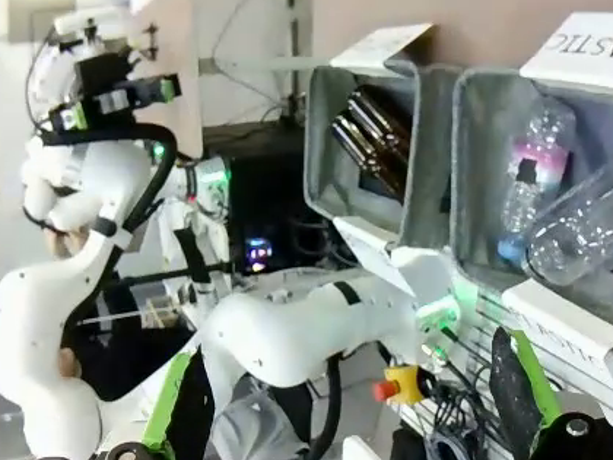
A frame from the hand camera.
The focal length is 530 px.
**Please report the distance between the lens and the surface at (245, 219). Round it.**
2.0 meters.

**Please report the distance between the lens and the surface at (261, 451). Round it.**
2.8 meters.

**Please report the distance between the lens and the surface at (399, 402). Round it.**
1.0 meters.

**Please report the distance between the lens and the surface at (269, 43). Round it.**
1.8 meters.

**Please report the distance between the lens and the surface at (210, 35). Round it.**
1.7 meters.

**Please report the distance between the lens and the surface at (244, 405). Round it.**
3.0 meters.

